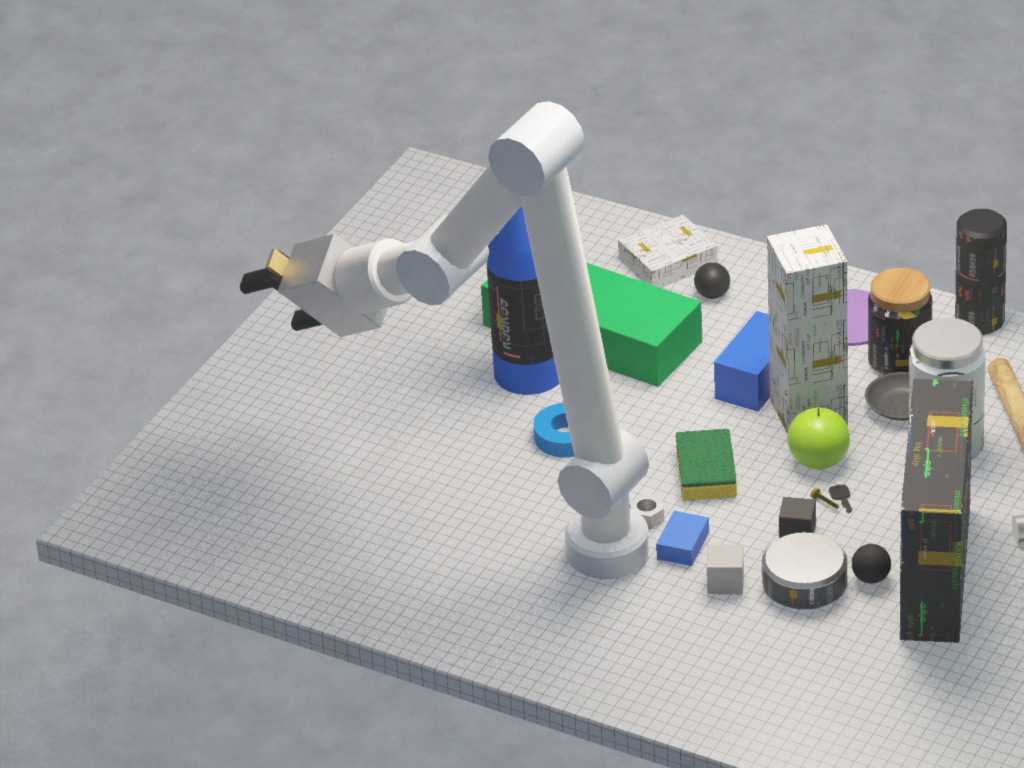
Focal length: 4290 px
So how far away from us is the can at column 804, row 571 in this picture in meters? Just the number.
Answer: 4.24
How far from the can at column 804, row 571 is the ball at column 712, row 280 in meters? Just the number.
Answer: 0.50
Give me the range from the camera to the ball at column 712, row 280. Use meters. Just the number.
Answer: 4.63
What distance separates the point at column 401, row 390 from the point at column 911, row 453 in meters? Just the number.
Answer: 0.64
